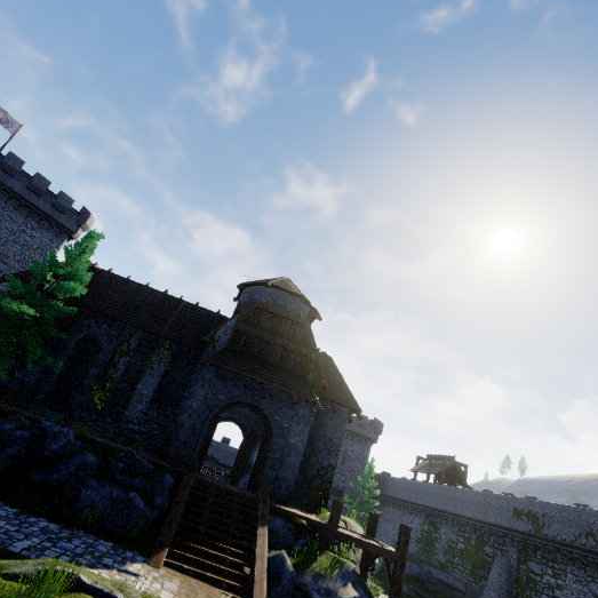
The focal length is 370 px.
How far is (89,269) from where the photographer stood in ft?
74.4

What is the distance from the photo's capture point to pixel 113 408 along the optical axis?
1900 cm

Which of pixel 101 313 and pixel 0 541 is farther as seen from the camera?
pixel 101 313

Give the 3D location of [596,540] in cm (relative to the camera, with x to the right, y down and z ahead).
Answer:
(1968, 1616, 2574)

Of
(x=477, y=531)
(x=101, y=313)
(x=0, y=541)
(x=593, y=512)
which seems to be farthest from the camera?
(x=477, y=531)

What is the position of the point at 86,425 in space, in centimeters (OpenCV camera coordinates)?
(-1103, 661, 1807)

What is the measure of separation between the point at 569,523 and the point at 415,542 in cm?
2087

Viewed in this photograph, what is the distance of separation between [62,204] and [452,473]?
177 ft

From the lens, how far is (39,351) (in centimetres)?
1653

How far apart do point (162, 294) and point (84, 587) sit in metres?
19.0

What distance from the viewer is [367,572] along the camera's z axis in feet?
55.3

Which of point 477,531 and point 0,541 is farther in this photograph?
point 477,531

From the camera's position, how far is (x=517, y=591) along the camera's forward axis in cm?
2990

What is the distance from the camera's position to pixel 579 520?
27.2 metres

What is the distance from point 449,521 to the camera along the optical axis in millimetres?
39674

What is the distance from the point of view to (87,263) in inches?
752

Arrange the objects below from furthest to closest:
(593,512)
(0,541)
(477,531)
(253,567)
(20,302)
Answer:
(477,531), (593,512), (20,302), (253,567), (0,541)

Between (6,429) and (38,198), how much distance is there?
29.9m

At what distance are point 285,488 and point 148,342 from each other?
1066 cm

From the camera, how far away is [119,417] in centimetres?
1891

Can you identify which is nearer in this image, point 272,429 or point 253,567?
point 253,567

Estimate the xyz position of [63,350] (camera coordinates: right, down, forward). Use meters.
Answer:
(-13.15, 2.92, 19.43)

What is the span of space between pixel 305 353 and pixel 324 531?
318 inches
